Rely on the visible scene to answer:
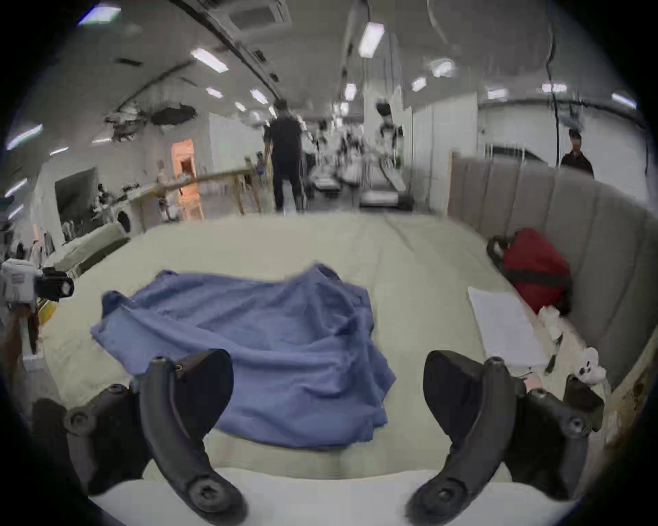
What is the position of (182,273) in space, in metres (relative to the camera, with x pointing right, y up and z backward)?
(-0.414, -0.029, -0.450)

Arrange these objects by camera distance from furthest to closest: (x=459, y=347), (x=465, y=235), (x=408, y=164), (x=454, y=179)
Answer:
(x=408, y=164), (x=454, y=179), (x=465, y=235), (x=459, y=347)

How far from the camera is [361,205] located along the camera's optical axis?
95.46 inches

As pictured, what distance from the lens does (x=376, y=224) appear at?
815mm

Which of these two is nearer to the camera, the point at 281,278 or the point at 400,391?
the point at 400,391

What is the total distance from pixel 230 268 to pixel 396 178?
7.765ft

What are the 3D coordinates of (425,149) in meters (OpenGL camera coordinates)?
(1.671, 1.990, -2.747)

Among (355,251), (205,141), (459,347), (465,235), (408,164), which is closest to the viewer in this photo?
(459,347)

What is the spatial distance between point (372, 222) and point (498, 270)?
55.6 cm

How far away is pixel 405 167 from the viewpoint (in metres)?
3.61

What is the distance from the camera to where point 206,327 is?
0.30 meters

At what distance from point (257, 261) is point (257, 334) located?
0.929 ft

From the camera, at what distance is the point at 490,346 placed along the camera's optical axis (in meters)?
0.24

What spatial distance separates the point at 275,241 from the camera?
674 mm

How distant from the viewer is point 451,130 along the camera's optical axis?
1.97 m

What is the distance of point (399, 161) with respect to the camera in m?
2.19

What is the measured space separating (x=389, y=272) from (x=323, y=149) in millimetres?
3556

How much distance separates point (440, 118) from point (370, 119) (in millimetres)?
3072

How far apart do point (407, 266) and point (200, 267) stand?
604 mm

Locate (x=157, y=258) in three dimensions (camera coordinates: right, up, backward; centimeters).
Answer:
(-70.2, 2.1, -59.7)

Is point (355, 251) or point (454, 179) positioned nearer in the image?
point (355, 251)

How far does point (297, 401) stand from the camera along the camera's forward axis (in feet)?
0.64

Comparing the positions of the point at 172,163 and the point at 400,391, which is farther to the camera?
the point at 172,163
